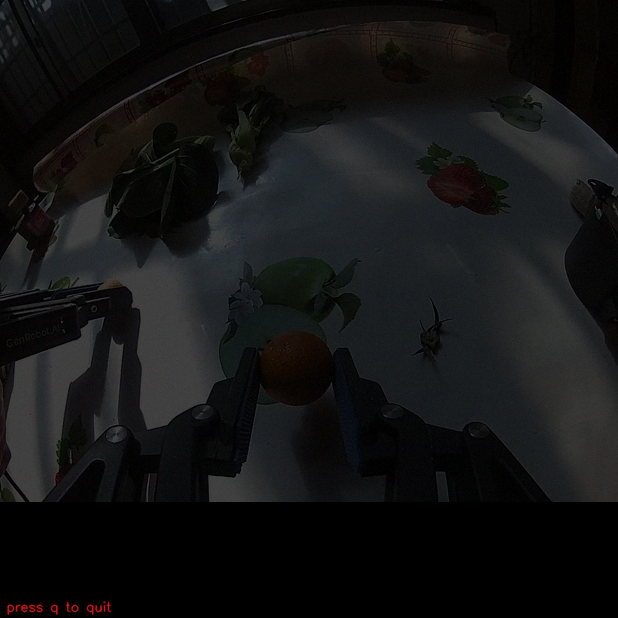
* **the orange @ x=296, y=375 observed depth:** 10 centimetres
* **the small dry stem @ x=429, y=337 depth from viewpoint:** 14 centimetres
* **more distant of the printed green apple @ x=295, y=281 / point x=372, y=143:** Point x=372, y=143
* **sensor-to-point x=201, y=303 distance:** 18 centimetres
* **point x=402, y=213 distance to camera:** 19 centimetres
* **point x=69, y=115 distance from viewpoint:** 99 centimetres
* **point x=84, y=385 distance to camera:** 15 centimetres
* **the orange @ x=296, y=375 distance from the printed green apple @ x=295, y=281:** 8 centimetres
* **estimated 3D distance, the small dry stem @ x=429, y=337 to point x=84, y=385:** 23 centimetres
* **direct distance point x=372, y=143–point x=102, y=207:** 33 centimetres
